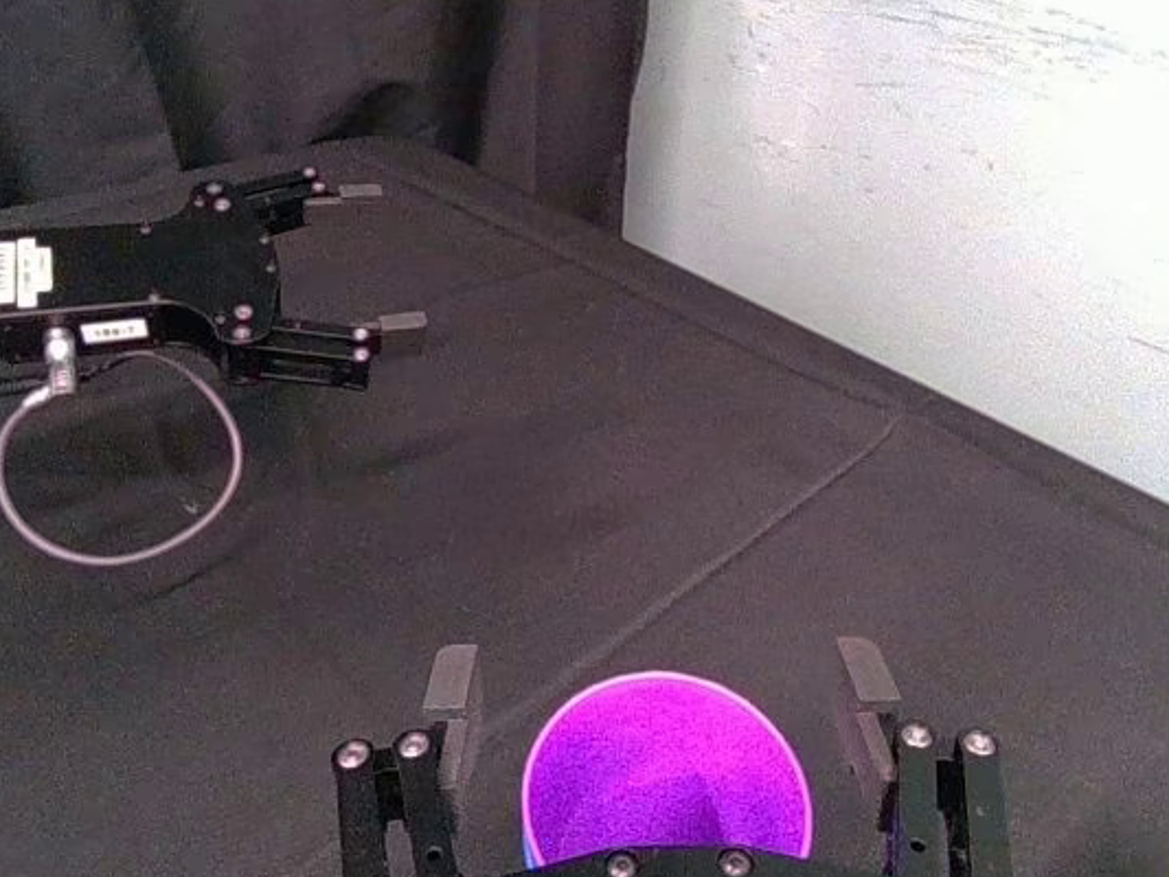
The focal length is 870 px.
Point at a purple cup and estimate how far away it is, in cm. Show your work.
Position in the image: (652, 759)
Edge pixels: (525, 772), (797, 761)
Size in the image = √((797 − 525)² + (772 − 761)²) = 272 px
Real size ≈ 6.8 cm
Depth = focal length × real size / size in the image = 870 × 6.8 / 272 = 21.8 cm
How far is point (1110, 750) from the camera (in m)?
0.308
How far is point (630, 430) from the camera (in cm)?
45.4
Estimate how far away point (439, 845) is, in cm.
13.7
